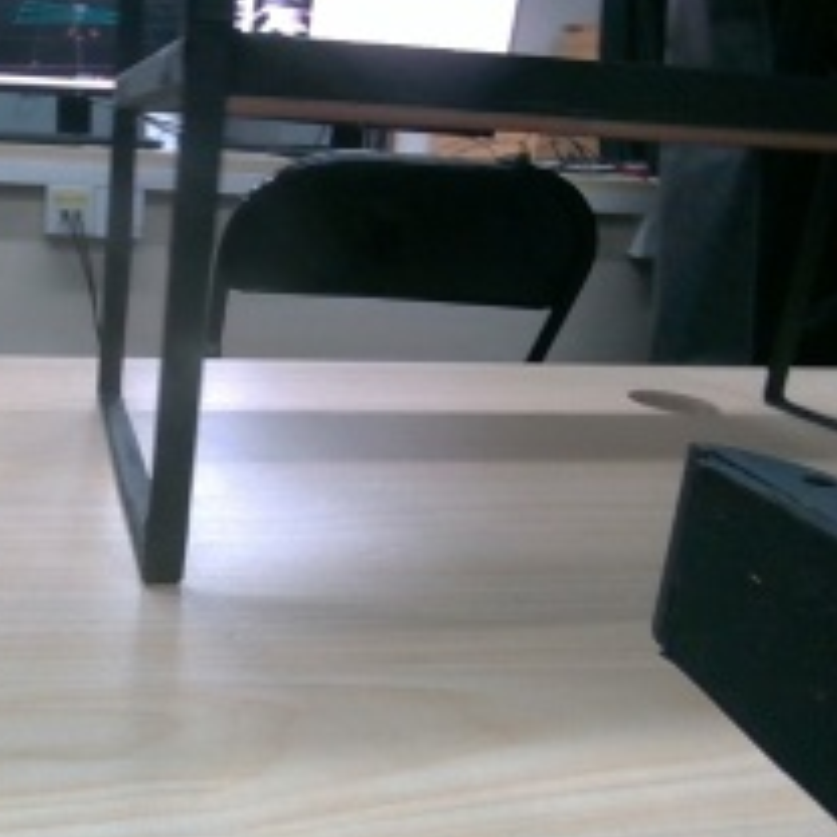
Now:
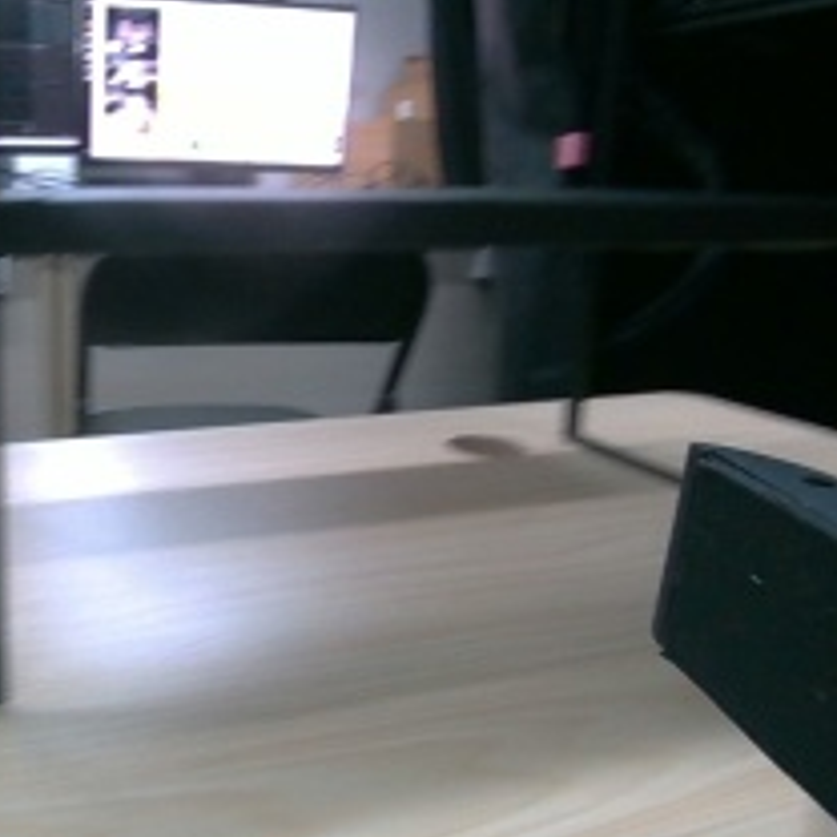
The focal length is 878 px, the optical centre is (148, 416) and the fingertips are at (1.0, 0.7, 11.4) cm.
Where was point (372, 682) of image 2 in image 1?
[565, 605]
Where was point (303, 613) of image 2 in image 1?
[494, 534]
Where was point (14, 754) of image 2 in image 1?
[193, 629]
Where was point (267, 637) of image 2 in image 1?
[456, 552]
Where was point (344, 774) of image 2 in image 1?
[539, 687]
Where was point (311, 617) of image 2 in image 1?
[503, 539]
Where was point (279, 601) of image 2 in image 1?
[461, 521]
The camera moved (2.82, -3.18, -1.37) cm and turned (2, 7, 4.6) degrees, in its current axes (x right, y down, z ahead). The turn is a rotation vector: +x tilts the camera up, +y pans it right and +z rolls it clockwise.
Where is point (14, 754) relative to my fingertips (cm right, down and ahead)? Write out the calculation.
Match in image 1: (193, 629)
Lens distortion: small
Corrected for the turn = (193, 629) rotated by (-2, -7, -4.6) degrees = (104, 662)
Shift in y = 662 - 754 = -92 px
Pixels from centre = 662 - 416 = 246 px
Depth = (focal length × move down - pixels from centre × move ahead) / shift = (878 × (-3.18) - 246 × (-1.37)) / (-92) = (-2792.04 - (-337.02)) / (-92) = -2455.02 / (-92) = 26.7 cm
Right of the camera = (x - centre x) × depth / focal length = (14 - 148) × 26.7 / 878 = -4.1 cm
Down from the camera = (y - centre y) × depth / focal length = (754 - 416) × 26.7 / 878 = 10.3 cm
Offset = (right, down, depth) - fingertips = (-4.1, 10.3, 26.7) - (1.0, 0.7, 11.4) = (-5.1, 9.6, 15.3) cm
Between the fingers? no
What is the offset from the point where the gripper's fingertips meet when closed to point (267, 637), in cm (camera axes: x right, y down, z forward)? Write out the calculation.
Match in image 1: (456, 552)
Lens distortion: small
Corrected for the turn = (456, 552) rotated by (-2, -7, -4.6) degrees = (352, 558)
Shift in x = 352 - 267 = 85 px
Pixels from centre = 352 - 148 = 204 px
Depth = (focal length × move right - pixels from centre × move ahead) / shift = (878 × 2.82 - 204 × (-1.37)) / 85 = (2475.96 - (-279.48)) / 85 = 2755.44 / 85 = 32.4 cm
Right of the camera = (x - centre x) × depth / focal length = (267 - 148) × 32.4 / 878 = 4.4 cm
Down from the camera = (y - centre y) × depth / focal length = (637 - 416) × 32.4 / 878 = 8.2 cm
Offset = (right, down, depth) - fingertips = (4.4, 8.2, 32.4) - (1.0, 0.7, 11.4) = (3.4, 7.5, 21.0) cm
Between the fingers? no
